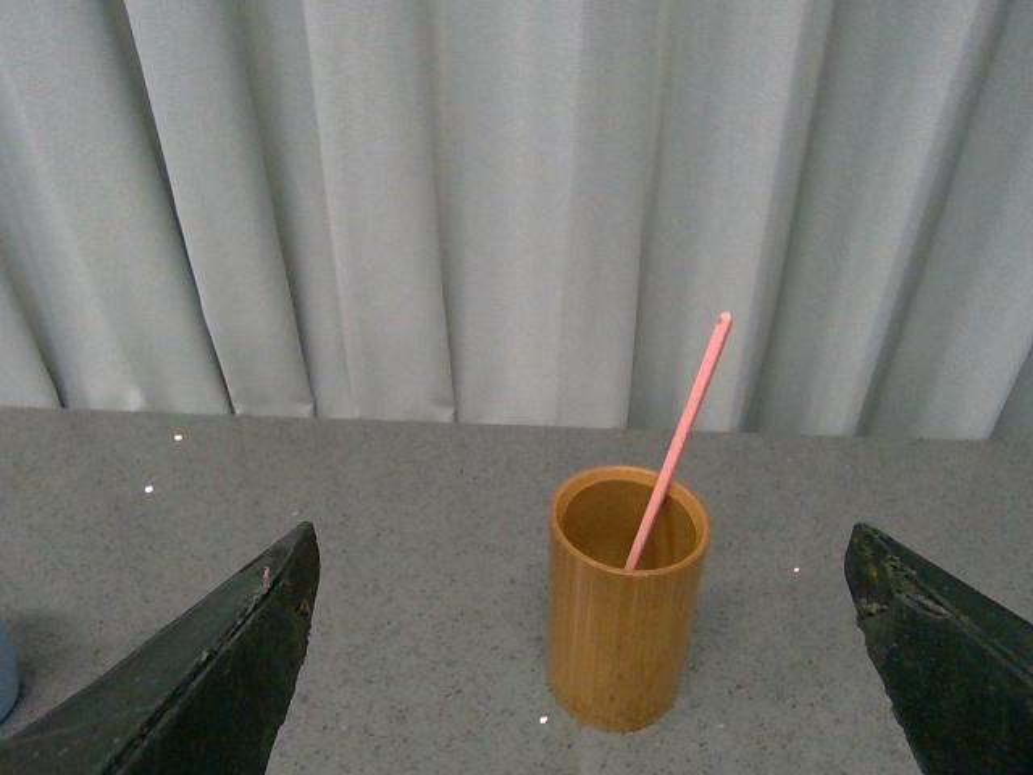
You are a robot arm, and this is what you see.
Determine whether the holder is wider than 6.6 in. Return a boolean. false
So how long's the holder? 5.8 in
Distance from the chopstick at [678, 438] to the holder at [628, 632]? 4.1 in
